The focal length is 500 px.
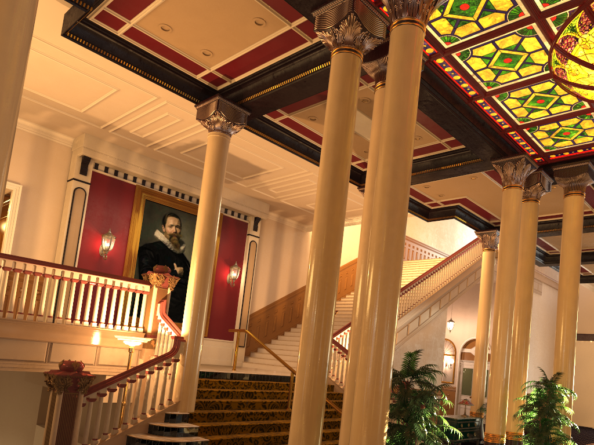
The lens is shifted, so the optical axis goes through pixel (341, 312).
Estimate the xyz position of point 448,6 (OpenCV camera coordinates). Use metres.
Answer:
(1.27, -3.61, 5.95)

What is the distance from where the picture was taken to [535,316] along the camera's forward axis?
22.1 metres

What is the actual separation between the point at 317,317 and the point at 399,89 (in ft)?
7.94

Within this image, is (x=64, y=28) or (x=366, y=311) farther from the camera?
(x=64, y=28)

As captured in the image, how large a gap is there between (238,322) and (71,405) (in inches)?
314

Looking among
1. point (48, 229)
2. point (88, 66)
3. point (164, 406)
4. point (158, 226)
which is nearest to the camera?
point (164, 406)

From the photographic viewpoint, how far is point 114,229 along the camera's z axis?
1178 cm

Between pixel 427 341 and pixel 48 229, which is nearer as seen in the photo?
pixel 48 229

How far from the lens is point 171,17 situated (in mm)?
6629

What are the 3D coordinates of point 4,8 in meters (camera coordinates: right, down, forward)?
(-1.60, -1.44, 2.40)

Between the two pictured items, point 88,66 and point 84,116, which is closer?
point 88,66

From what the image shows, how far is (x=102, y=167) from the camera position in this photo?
11.6 m

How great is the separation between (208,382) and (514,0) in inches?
281

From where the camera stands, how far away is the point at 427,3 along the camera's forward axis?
16.8 ft

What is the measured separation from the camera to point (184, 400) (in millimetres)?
7692

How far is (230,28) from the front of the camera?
6757mm

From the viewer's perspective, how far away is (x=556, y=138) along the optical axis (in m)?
8.93

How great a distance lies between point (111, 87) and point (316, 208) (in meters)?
5.70

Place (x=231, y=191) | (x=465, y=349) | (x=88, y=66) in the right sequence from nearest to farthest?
(x=88, y=66), (x=231, y=191), (x=465, y=349)

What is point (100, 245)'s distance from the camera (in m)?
11.5

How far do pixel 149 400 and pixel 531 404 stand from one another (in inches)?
249

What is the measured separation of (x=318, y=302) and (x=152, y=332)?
4.46 metres

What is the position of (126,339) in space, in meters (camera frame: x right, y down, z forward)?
(-3.13, 0.40, 7.54)
